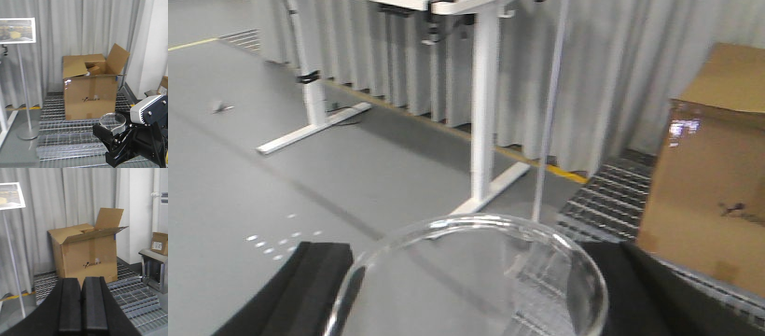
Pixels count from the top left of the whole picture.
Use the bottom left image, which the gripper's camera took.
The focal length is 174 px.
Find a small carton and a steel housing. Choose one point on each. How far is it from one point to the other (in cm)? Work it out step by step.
Small carton: at (163, 243), depth ≈ 171.7 cm
Steel housing: at (157, 270), depth ≈ 175.5 cm
Gap in the image plane ≈ 27.9 cm
Depth gap = 175.5 − 171.7 = 3.8 cm
Straight-line distance = √(gap in the image plane² + depth gap²) = √(27.9² + 3.8²) = 28.2 cm
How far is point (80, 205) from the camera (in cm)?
198.8
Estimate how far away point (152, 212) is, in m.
2.01
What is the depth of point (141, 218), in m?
2.06
